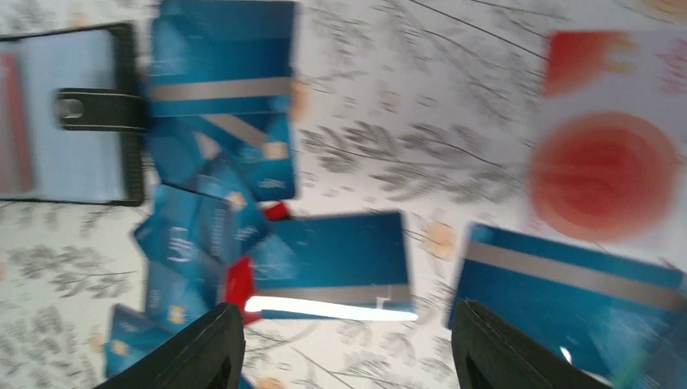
So in this frame, is the gripper off to the left or the right of the black card holder near (91, 109)? -> right
Considering the location of the blue card near (220, 66), what displacement along the camera's left/right, up/down and forward/back would the black card holder near (91, 109) need to reach it? A rough figure will do. -> right by 65 millimeters, up by 24 millimeters, forward by 5 millimeters
